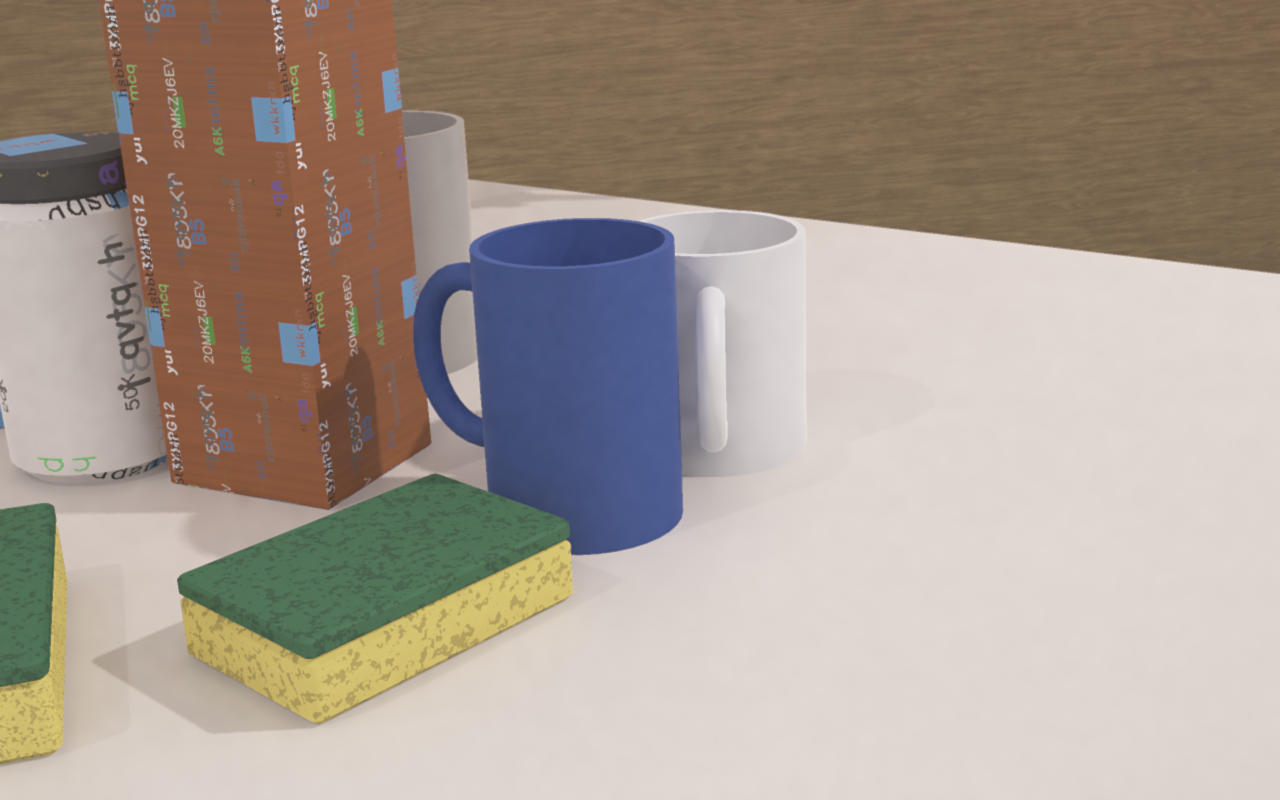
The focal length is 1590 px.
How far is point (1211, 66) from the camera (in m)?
3.496
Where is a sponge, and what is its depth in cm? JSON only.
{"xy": [374, 593], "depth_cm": 44.6}
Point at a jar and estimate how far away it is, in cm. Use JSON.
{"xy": [73, 314], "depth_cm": 57.5}
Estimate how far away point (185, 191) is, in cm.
54.9
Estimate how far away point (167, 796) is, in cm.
40.2
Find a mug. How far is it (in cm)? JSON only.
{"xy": [570, 373], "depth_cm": 50.5}
